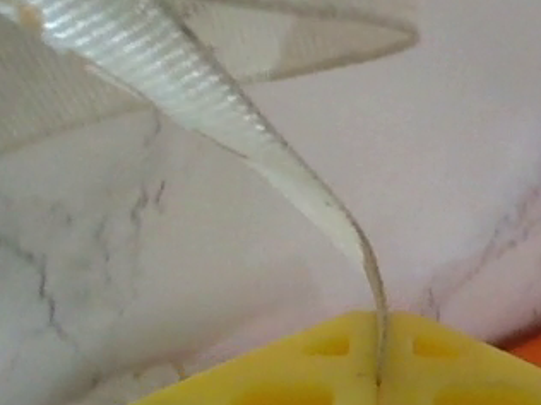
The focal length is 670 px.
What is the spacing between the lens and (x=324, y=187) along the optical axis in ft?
0.357

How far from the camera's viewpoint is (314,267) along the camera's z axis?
0.132m

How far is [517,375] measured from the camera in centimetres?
7.2

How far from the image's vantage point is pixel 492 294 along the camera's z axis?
0.173 meters

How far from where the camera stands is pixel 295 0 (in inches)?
3.10

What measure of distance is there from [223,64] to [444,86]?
1.50 inches

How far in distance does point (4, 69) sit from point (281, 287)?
2.83 inches

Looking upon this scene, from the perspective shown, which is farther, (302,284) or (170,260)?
(302,284)

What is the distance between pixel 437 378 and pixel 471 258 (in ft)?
0.280

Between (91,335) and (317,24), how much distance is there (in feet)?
0.236

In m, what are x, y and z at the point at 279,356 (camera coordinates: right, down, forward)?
(0.001, 0.018, 0.079)

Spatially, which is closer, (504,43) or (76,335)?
(504,43)

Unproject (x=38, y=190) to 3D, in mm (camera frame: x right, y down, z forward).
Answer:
(-30, -2, 94)

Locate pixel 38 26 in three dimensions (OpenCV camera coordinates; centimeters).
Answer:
(-2.4, -1.9, 7.3)

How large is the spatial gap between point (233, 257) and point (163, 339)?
0.025 meters

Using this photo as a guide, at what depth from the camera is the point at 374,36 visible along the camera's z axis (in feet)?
0.291

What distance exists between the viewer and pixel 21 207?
0.096m

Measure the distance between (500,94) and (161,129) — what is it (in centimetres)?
5.6

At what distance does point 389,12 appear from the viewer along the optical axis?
0.085m

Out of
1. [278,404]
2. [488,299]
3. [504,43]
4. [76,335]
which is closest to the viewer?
[278,404]

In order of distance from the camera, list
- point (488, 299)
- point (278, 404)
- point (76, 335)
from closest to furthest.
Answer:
point (278, 404), point (76, 335), point (488, 299)

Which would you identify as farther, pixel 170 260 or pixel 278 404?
pixel 170 260

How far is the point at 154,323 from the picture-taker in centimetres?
12.9
